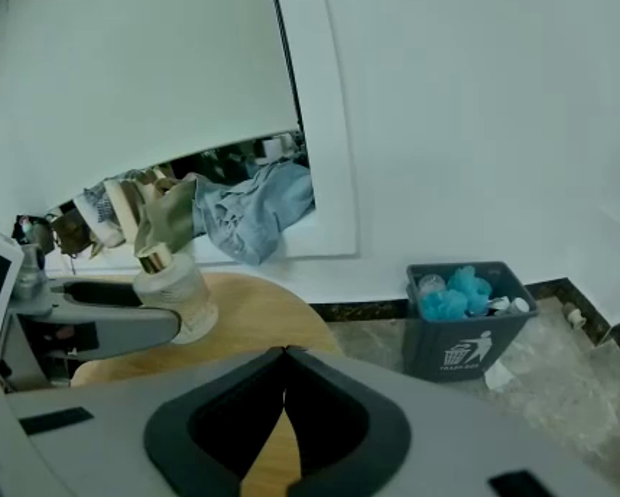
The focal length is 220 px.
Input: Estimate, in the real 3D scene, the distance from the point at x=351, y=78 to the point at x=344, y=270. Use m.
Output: 0.481 metres
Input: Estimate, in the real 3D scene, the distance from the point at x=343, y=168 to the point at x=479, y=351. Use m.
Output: 0.518 metres
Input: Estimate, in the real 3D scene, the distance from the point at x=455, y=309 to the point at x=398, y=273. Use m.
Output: 0.249 metres
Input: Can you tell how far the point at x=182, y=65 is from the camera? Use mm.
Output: 501 millimetres
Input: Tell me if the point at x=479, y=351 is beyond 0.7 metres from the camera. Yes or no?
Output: no
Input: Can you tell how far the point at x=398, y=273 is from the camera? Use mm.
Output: 616 millimetres
